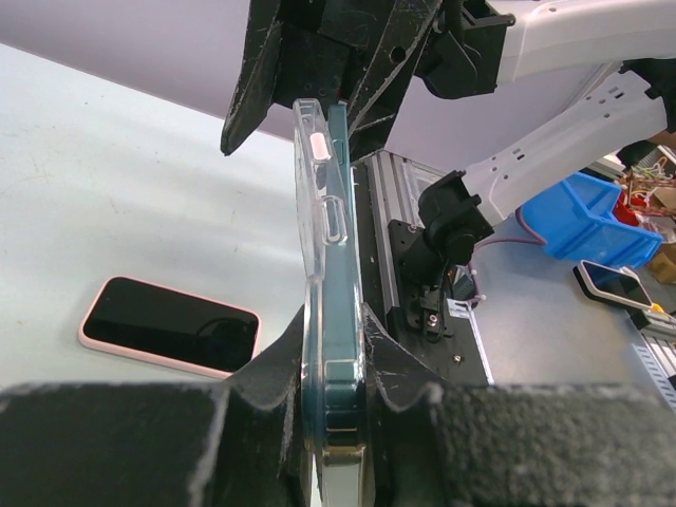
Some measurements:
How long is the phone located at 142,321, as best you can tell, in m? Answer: 0.152
